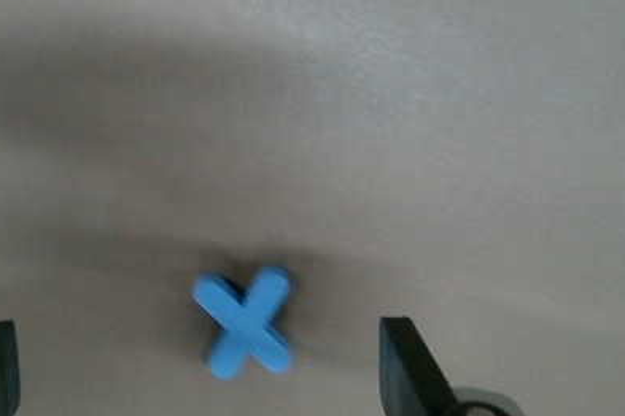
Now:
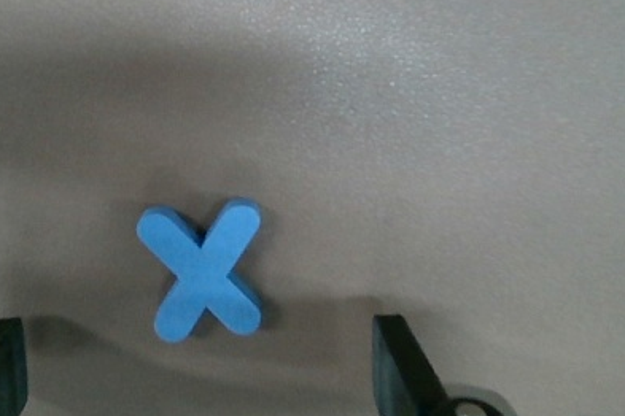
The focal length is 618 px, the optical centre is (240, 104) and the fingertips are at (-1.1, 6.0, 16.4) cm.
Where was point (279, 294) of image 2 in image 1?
[305, 338]
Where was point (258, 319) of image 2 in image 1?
[289, 360]
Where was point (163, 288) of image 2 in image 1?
[212, 335]
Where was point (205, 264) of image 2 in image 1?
[246, 318]
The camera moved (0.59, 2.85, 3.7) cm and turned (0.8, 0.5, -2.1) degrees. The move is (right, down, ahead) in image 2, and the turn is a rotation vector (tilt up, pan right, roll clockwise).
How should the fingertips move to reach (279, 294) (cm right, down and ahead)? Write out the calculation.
In image 1: (305, 338)
Lens distortion: small
Corrected for the turn = (305, 338) rotated by (-0.8, -0.5, 2.1) degrees = (291, 350)
Parallax in y = 350 - 294 = 56 px
Pixels from centre = 350 - 104 = 246 px
Depth = (focal length * move down - pixels from centre * move ahead) / parallax = (618 * 2.85 - 246 * 3.7) / 56 = (1761.3 - 910.2) / 56 = 851.1 / 56 = 15.2 cm
Right of the camera = (x - centre x) * depth / focal length = (279 - 240) * 15.2 / 618 = 1.0 cm
Down from the camera = (y - centre y) * depth / focal length = (294 - 104) * 15.2 / 618 = 4.7 cm
From the fingertips = (right, down, depth) - fingertips = (1.0, 4.7, 15.2) - (-1.1, 6.0, 16.4) = (2.1, -1.3, -1.2) cm
Between the fingers? maybe
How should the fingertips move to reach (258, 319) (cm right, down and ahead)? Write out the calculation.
In image 1: (289, 360)
Lens distortion: small
Corrected for the turn = (289, 360) rotated by (-0.8, -0.5, 2.1) degrees = (274, 372)
Parallax in y = 372 - 319 = 53 px
Pixels from centre = 372 - 104 = 268 px
Depth = (focal length * move down - pixels from centre * move ahead) / parallax = (618 * 2.85 - 268 * 3.7) / 53 = (1761.3 - 991.6) / 53 = 769.7 / 53 = 14.5 cm
Right of the camera = (x - centre x) * depth / focal length = (258 - 240) * 14.5 / 618 = 0.4 cm
Down from the camera = (y - centre y) * depth / focal length = (319 - 104) * 14.5 / 618 = 5.0 cm
From the fingertips = (right, down, depth) - fingertips = (0.4, 5.0, 14.5) - (-1.1, 6.0, 16.4) = (1.5, -1.0, -1.9) cm
Between the fingers? maybe
